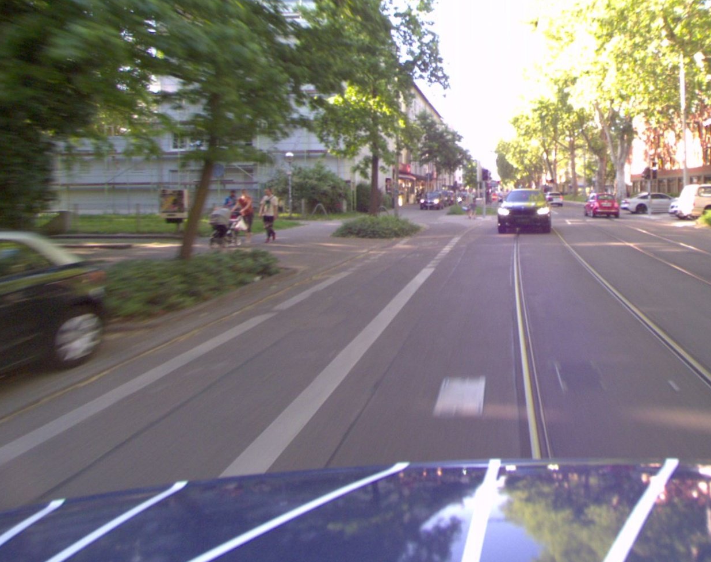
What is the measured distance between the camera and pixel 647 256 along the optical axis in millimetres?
11496

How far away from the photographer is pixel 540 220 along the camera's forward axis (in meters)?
18.7

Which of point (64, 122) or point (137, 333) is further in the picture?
point (64, 122)

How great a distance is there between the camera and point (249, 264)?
11654mm

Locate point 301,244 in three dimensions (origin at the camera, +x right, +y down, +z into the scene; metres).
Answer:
(-1.48, -1.24, 18.11)

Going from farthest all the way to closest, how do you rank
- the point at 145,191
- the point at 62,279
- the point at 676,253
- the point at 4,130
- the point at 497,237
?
the point at 145,191 → the point at 497,237 → the point at 4,130 → the point at 676,253 → the point at 62,279

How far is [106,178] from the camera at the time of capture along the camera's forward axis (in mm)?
40986

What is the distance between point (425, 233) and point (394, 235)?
8.63 ft

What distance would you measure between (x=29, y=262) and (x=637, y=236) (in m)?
16.3

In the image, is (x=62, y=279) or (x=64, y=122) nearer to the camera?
(x=62, y=279)

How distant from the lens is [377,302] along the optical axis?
28.7 feet

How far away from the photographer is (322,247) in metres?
17.4

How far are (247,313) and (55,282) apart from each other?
320 centimetres

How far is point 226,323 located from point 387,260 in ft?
20.8

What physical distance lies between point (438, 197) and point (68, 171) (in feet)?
110

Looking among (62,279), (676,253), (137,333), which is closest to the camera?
(62,279)

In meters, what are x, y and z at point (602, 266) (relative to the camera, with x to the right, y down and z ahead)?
(5.29, -0.22, 10.33)

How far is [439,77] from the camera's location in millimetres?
20298

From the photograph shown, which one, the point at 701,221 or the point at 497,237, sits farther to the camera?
the point at 701,221

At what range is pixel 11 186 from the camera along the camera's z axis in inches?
506

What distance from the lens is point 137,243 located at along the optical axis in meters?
20.2

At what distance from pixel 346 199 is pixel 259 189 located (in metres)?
7.58

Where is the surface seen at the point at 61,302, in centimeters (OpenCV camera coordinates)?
(-263, 13, 602)
